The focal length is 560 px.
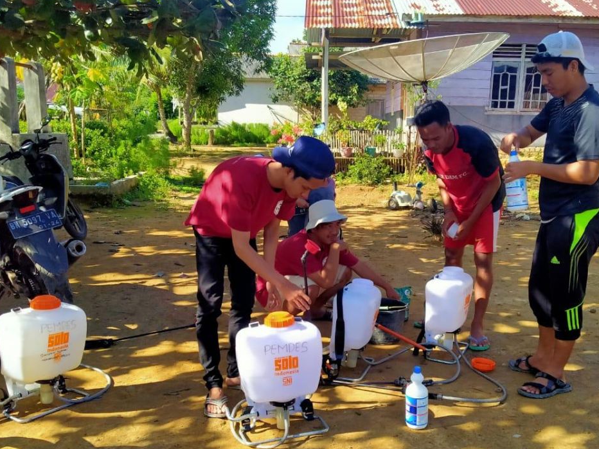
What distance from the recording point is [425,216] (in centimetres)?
857

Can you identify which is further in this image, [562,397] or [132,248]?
[132,248]

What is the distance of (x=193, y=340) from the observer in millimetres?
4023

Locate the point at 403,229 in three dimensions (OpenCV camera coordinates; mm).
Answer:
(1477, 73, 7931)

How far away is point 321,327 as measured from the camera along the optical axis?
13.9 ft

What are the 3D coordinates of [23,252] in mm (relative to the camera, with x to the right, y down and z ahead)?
(-1858, 187, 3888)

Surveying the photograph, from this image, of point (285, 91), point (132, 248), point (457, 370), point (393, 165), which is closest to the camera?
point (457, 370)

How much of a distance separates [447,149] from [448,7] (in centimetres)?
971

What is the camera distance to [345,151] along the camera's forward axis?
12.5 metres

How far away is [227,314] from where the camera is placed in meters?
4.64

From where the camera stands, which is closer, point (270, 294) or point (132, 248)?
point (270, 294)

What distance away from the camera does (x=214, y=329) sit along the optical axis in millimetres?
3051

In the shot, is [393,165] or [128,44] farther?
[393,165]

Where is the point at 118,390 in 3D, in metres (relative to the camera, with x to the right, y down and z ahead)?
(-1.05, 0.96, 3.30)

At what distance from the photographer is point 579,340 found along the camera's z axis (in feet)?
12.8

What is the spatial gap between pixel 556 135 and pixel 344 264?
164cm

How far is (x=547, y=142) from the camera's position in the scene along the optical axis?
3.12 metres

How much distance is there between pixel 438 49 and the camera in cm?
721

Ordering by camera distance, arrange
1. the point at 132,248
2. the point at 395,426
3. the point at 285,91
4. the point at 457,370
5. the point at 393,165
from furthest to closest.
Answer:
the point at 285,91 > the point at 393,165 > the point at 132,248 > the point at 457,370 > the point at 395,426

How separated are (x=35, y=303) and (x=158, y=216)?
20.4 feet

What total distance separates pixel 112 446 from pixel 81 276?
3.11 metres

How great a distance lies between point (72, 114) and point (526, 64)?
9.69 metres

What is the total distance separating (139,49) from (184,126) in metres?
22.8
